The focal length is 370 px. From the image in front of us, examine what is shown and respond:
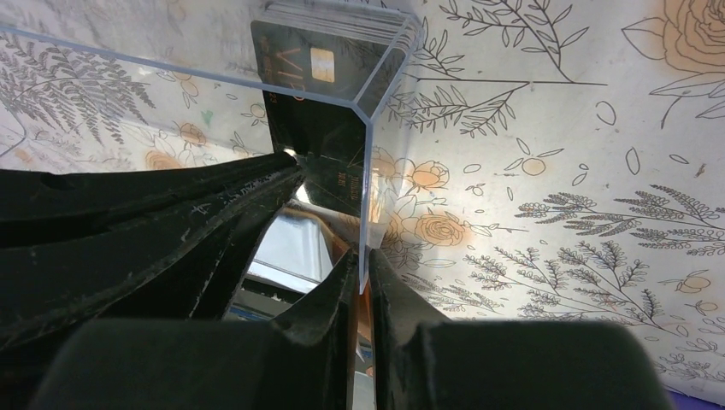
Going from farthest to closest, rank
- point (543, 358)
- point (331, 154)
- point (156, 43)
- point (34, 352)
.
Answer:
point (156, 43)
point (331, 154)
point (34, 352)
point (543, 358)

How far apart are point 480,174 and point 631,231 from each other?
0.232 feet

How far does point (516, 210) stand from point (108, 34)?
219 millimetres

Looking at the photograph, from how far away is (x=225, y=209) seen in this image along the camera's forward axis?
4.70 inches

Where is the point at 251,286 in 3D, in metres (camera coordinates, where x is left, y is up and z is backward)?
(0.110, -0.074, -0.354)

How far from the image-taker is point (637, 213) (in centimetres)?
15.5

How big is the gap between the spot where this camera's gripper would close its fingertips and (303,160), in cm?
4.8

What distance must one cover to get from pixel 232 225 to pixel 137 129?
0.152 m

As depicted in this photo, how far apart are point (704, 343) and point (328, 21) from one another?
252 mm

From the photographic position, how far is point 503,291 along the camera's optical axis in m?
0.226

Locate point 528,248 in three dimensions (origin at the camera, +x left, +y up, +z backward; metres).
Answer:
(-0.085, -0.020, -0.192)

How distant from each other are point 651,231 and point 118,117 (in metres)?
0.296

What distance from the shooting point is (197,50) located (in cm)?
17.1

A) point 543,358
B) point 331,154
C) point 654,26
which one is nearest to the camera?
point 543,358

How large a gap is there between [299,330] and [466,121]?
11.4 cm

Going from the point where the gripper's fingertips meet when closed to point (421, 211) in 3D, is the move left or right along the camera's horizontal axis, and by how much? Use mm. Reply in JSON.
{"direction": "right", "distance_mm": 31}

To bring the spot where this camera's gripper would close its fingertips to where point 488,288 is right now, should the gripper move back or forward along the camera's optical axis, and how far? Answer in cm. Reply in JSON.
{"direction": "forward", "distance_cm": 8.0}

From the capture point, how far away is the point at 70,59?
205 mm

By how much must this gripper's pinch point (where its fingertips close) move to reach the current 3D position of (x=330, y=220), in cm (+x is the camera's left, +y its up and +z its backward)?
(2.1, 1.1, -7.8)

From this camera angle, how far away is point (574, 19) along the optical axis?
0.113 m

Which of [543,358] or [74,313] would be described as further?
[74,313]

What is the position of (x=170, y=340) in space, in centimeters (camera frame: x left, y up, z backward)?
(1.8, -1.2, -3.3)

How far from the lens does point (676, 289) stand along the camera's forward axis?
178mm

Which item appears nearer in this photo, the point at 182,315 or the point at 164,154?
the point at 182,315

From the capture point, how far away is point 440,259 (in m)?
0.224

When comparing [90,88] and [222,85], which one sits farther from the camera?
[90,88]

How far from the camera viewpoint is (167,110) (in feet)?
0.685
